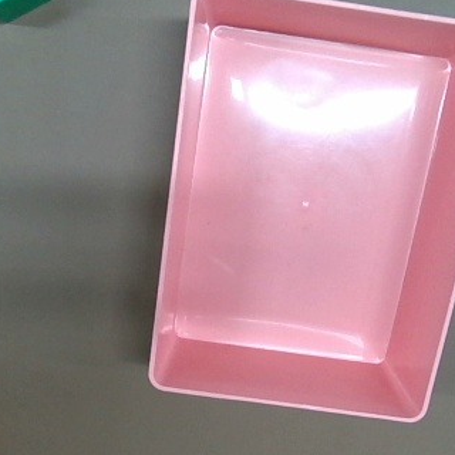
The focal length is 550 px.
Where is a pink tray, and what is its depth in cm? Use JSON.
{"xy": [339, 127], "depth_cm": 50.2}
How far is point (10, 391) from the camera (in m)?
0.582
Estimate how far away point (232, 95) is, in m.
0.497
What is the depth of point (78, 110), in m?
0.506
